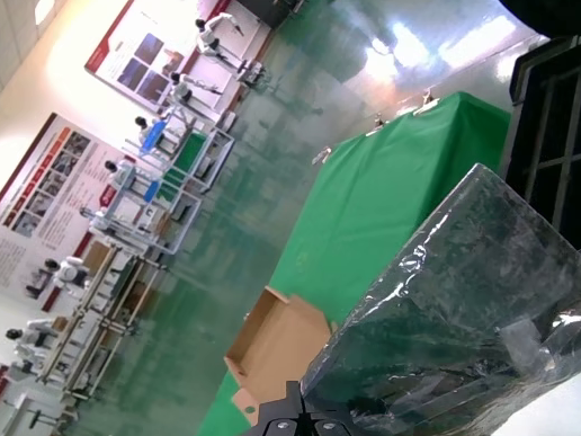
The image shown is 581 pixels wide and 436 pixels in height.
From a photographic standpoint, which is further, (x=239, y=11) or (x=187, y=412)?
(x=239, y=11)

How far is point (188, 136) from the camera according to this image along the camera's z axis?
22.854 feet

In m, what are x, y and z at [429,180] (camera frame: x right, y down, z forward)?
(0.303, -0.080, 0.970)

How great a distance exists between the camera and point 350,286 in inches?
39.77

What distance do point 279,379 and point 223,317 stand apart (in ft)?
11.976

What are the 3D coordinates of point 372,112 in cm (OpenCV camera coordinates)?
(71.0, -91.9, 389.3)

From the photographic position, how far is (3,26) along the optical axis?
633.9cm

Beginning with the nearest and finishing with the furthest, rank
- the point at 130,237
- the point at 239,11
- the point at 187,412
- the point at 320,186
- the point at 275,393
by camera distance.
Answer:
the point at 275,393 < the point at 320,186 < the point at 187,412 < the point at 130,237 < the point at 239,11

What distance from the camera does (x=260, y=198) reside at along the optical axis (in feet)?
17.622

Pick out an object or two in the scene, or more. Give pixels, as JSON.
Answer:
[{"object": "dark graphics card", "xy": [468, 293]}]

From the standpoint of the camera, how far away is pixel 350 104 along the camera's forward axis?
441.5 centimetres

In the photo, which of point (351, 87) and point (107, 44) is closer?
point (351, 87)

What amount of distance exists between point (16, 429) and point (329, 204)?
8059 mm

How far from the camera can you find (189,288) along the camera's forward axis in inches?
237.37

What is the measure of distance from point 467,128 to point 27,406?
8.081 metres

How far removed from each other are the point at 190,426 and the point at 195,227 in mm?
3968

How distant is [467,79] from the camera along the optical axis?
288.2cm

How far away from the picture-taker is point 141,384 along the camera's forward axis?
570.5 centimetres
